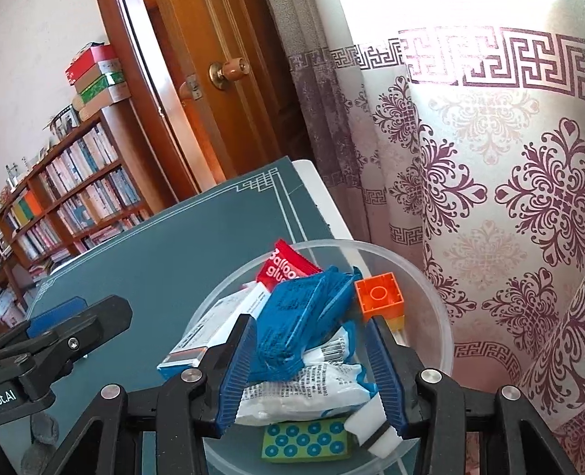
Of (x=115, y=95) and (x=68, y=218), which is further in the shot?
(x=68, y=218)

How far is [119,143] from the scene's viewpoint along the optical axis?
3.513 ft

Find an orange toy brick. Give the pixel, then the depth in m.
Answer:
[380,297], 0.205 m

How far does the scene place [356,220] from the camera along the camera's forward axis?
3.052 ft

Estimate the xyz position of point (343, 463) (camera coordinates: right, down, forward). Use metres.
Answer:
(0.031, 0.149, 0.140)

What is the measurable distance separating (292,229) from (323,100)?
54.7 cm

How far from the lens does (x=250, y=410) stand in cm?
15.6

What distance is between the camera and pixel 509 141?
0.544 ft

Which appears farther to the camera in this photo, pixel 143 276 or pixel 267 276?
pixel 143 276

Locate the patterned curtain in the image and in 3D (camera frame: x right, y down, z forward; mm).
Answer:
(515, 193), at (196, -41, 190)

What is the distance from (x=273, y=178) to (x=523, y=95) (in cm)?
42.3

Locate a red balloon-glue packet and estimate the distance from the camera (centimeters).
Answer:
[284,269], 25.5 centimeters

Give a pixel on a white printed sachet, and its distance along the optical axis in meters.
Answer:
(309, 391), 0.153 meters

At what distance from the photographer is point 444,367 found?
14.7cm

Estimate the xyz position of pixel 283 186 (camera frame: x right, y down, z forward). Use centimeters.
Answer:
(-1.6, -8.6, 47.3)

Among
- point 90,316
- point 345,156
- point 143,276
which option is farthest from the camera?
point 345,156

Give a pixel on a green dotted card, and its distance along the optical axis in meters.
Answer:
(306, 441), 0.152 meters

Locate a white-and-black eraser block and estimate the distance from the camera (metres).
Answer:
[375, 432], 0.118 metres

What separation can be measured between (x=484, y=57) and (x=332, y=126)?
0.68 metres

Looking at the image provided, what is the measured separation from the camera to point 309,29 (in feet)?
2.03

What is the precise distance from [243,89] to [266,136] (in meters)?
0.15

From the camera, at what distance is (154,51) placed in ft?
3.75

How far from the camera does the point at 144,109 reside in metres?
1.18
